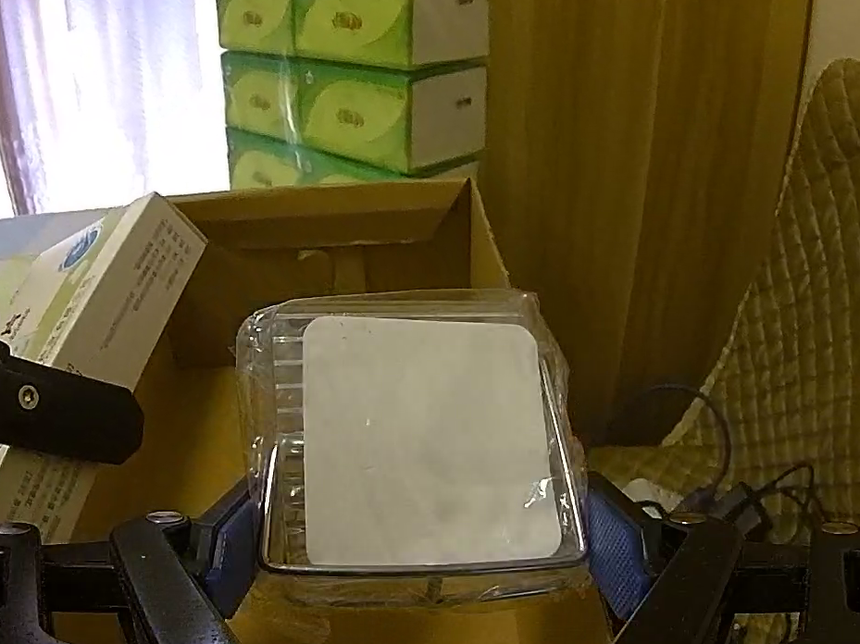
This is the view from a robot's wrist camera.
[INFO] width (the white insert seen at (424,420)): 46mm.
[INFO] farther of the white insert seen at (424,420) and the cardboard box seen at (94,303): The cardboard box.
